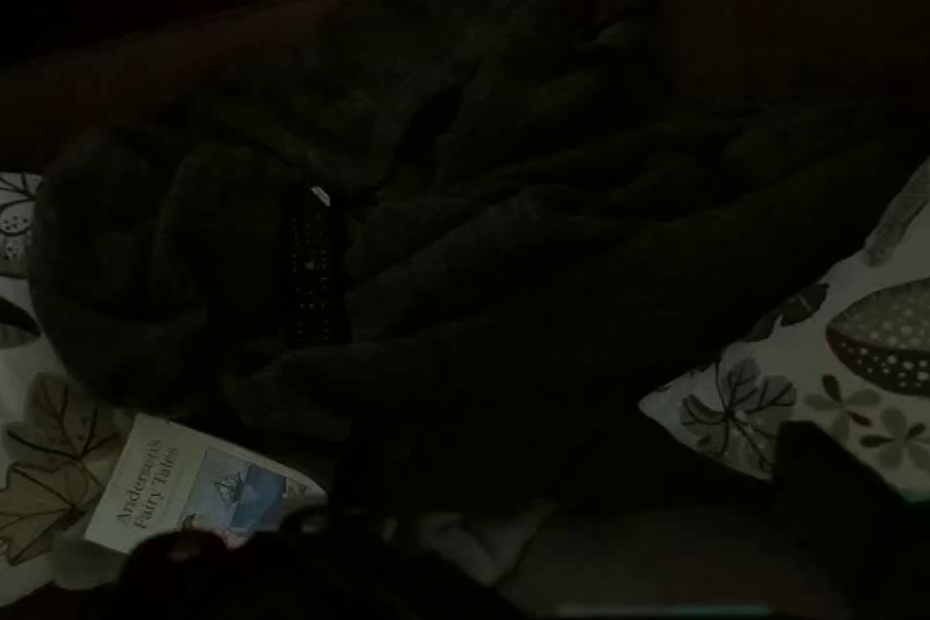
Prompt: Which of the remote or the fairy-tale book has the larger y coordinate if y increases upward in the image?
[a] the remote
[b] the fairy-tale book
Response: a

Prompt: If the image were displayed upside down on a monitor, which of the fairy-tale book or the remote would a viewer see further up the screen?
[a] the fairy-tale book
[b] the remote
Response: a

Prompt: Which way, left or right, should you tell someone standing in front of the camera and facing it to turn so the fairy-tale book is straight ahead?
[a] left
[b] right
Response: b

